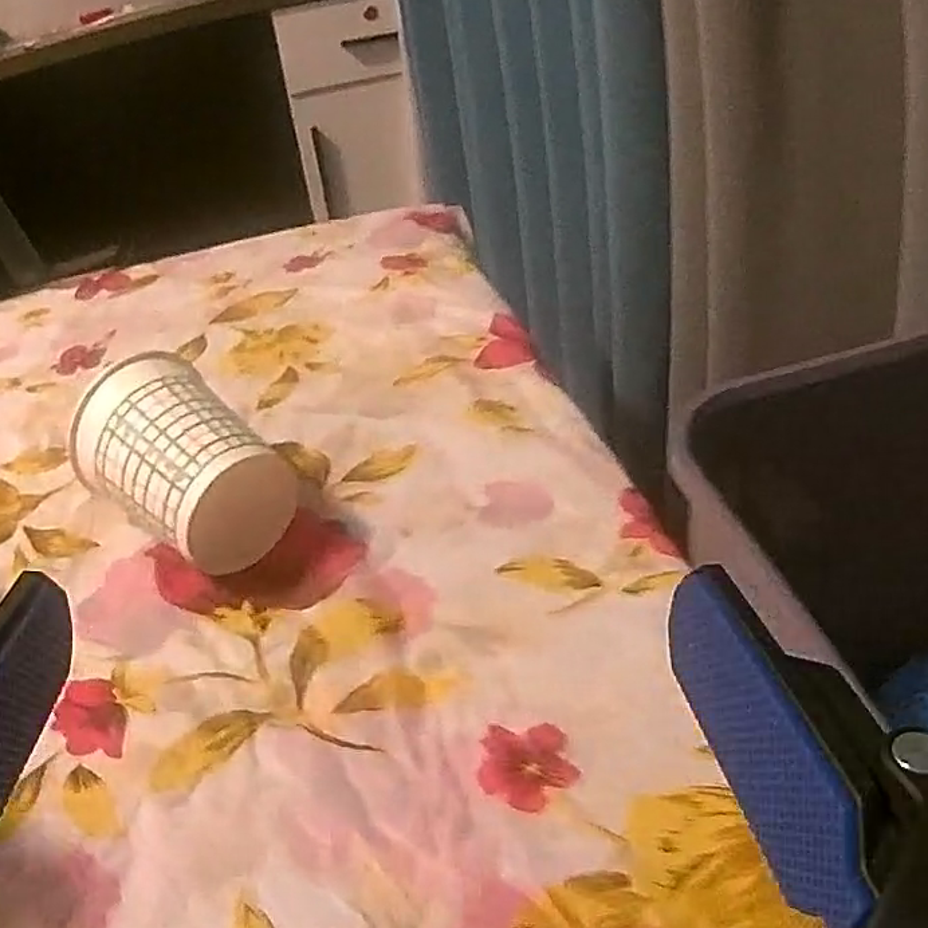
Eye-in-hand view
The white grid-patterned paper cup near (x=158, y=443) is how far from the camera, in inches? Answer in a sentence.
The distance between the lens and the white grid-patterned paper cup near (x=158, y=443) is 11.7 inches.
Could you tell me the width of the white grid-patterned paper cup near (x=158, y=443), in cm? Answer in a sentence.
Measured across, the white grid-patterned paper cup near (x=158, y=443) comes to 5.5 centimetres.
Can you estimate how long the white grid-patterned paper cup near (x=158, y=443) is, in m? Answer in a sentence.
Judging from the image, the white grid-patterned paper cup near (x=158, y=443) is about 0.096 metres long.
